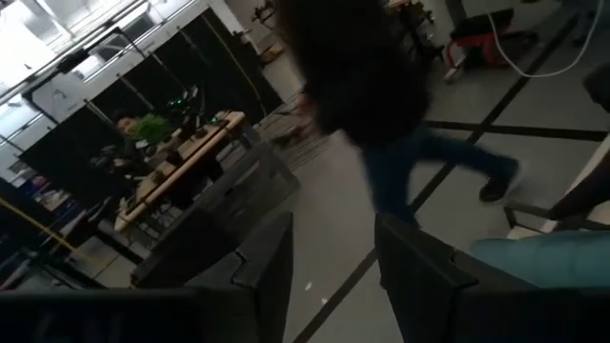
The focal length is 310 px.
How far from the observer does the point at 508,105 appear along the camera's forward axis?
1.942 m

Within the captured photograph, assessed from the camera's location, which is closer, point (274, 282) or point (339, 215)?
point (274, 282)

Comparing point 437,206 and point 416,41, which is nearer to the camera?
point 437,206

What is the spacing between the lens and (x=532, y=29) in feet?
7.670

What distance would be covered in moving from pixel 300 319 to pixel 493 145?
58.28 inches

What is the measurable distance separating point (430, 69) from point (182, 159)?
7.727 ft

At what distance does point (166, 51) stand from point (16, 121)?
1.783 m

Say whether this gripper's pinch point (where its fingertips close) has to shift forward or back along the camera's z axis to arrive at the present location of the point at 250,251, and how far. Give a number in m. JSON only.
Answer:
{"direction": "back", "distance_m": 0.036}

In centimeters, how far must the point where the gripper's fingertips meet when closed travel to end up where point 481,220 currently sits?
161.0

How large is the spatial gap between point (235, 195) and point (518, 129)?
2.305 meters

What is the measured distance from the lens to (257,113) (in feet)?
15.656

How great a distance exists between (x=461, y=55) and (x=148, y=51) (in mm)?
3616

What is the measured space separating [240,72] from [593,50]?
3.893m

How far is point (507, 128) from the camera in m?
1.803

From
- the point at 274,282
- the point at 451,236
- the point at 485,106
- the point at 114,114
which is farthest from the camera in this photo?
the point at 114,114

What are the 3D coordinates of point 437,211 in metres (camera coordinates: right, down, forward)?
(0.712, 0.205, 1.670)

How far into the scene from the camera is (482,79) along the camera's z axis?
7.551ft

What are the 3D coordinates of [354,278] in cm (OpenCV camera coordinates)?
(26.0, 57.6, 169.7)

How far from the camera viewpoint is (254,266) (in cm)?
6.6

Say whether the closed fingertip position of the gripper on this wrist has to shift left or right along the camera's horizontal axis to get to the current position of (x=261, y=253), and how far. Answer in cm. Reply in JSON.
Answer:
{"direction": "left", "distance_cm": 2.1}

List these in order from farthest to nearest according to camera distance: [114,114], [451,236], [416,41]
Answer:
[114,114] → [416,41] → [451,236]

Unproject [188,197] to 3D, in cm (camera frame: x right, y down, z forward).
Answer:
(-102.1, 20.1, 264.4)

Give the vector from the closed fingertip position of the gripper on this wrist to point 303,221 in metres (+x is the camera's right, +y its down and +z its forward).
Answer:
(-0.036, 0.343, 2.260)

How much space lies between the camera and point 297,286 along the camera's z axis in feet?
6.247

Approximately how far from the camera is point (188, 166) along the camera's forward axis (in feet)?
7.283

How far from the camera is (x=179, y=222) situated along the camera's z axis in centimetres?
222.3

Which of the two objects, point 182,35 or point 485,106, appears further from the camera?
point 182,35
